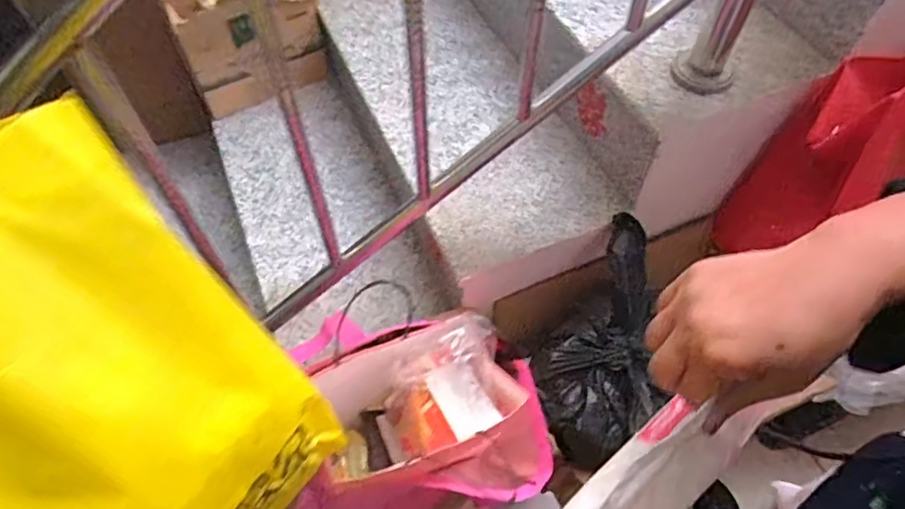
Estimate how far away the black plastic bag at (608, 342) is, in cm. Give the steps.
Endpoints: (624, 212), (586, 471)
Real size ~ 39.2 cm
Size in pixels = sqrt((624 - 586)**2 + (471 - 212)**2) = 262 px
Focal length ~ 570 px
Depth = focal length * real size / size in pixels = 570 * 39.2 / 262 = 85.3 cm
